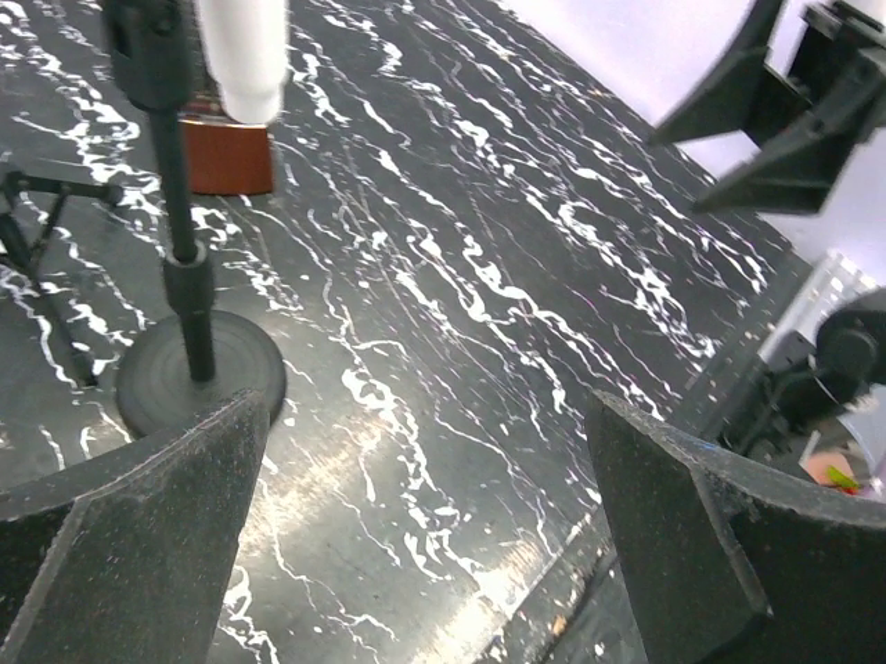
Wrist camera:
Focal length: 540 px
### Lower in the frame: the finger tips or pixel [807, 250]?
the finger tips

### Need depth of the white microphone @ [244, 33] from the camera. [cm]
20.0

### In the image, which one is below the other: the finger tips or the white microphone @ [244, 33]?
the finger tips

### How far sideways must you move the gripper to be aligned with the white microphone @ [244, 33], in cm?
6.9 to the left

